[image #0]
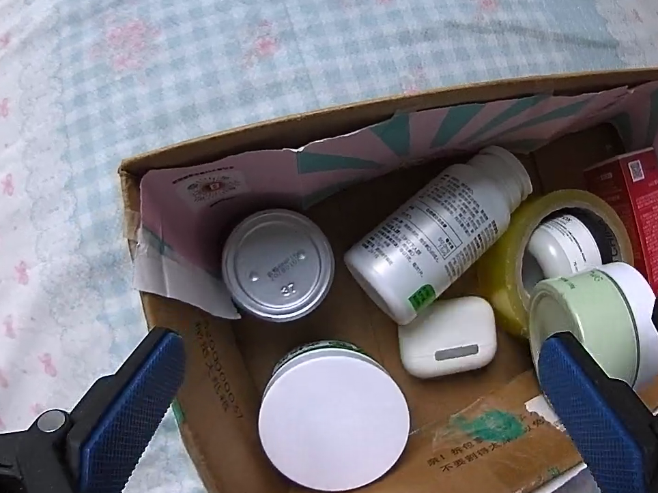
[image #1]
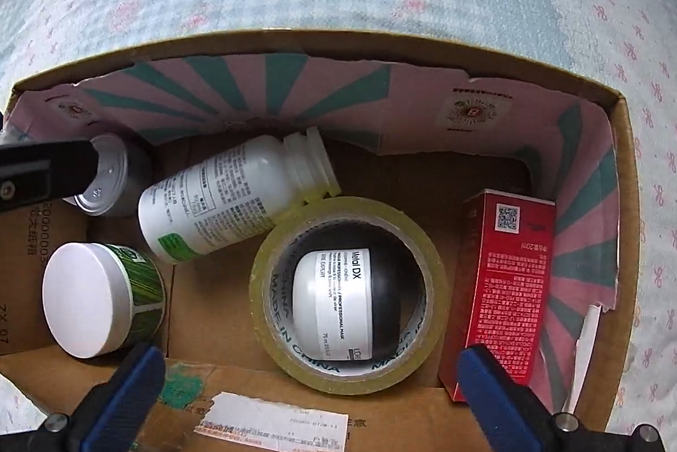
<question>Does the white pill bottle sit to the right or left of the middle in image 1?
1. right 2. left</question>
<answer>2</answer>
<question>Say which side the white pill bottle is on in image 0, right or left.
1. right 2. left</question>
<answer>1</answer>
